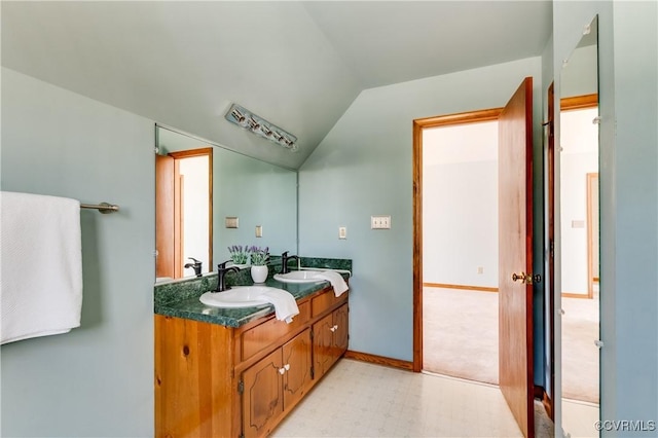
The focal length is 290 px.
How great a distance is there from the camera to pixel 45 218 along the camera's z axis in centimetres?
104

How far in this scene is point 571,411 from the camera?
1170 mm

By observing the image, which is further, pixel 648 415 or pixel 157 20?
pixel 157 20

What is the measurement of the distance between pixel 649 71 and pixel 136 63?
5.91 ft

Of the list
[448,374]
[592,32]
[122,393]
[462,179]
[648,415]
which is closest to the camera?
[648,415]

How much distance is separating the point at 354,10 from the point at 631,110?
4.46 feet

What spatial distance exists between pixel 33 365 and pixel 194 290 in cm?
71

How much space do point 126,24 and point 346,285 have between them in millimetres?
2119

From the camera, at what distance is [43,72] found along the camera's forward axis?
3.57 ft

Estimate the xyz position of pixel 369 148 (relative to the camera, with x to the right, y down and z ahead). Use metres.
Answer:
(0.36, -0.63, 2.58)

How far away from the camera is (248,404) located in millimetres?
1413

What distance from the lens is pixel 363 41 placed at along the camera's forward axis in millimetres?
1892

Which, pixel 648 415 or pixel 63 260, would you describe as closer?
pixel 648 415

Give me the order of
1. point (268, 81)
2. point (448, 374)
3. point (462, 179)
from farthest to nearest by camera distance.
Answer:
point (462, 179) → point (448, 374) → point (268, 81)

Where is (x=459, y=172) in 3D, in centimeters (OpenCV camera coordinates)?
(236, -85, 523)

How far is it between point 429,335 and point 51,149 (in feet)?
11.0

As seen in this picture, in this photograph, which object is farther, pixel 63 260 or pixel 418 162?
pixel 418 162

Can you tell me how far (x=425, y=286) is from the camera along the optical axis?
5500mm

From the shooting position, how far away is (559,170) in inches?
50.9

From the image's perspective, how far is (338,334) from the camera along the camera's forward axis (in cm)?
244

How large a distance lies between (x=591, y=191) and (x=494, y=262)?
14.8ft

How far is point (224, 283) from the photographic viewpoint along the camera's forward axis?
183 cm

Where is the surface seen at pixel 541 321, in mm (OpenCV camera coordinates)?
(1503, 724, 2043)
